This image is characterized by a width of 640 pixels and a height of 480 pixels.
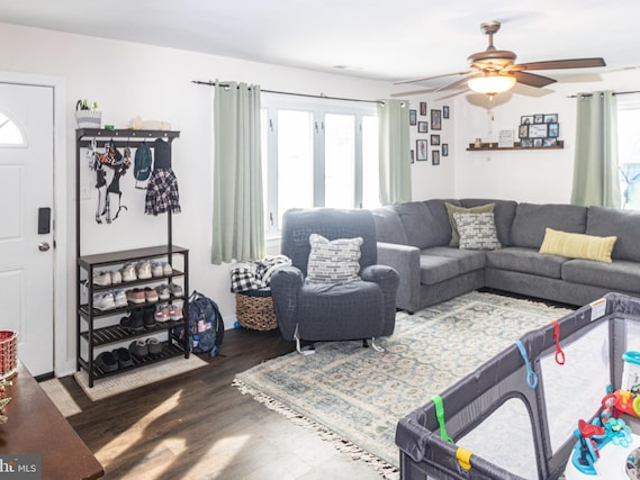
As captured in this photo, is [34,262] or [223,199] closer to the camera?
[34,262]

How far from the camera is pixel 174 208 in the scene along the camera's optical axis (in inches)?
148

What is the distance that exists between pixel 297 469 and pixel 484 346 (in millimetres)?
2061

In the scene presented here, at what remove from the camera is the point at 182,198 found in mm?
4010

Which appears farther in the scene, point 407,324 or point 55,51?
point 407,324

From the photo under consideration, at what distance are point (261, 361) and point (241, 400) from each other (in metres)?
0.60

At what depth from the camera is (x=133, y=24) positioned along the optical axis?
10.3 ft

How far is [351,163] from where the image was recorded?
17.6 ft

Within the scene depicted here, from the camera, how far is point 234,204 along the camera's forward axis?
420 centimetres

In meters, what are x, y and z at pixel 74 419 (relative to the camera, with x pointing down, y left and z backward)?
(1.02, 1.40, -2.86)

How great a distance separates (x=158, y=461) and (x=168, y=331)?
5.23 ft

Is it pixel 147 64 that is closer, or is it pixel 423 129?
pixel 147 64

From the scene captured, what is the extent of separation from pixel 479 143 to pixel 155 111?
13.4 feet

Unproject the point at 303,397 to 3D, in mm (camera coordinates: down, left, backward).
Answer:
(969, 104, -3079)

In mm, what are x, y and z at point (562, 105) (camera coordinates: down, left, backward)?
(-1492, -2687, -5516)

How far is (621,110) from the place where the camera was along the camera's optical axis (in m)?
5.14

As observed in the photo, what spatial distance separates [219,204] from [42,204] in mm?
1294

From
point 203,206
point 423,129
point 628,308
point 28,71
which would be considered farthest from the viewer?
point 423,129

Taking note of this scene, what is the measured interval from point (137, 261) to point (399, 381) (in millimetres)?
2059

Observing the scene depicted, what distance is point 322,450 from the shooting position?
2.54 meters

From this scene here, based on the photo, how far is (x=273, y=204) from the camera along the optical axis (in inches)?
186

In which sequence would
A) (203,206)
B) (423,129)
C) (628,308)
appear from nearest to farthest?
1. (628,308)
2. (203,206)
3. (423,129)

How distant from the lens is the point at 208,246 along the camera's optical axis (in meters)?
4.20
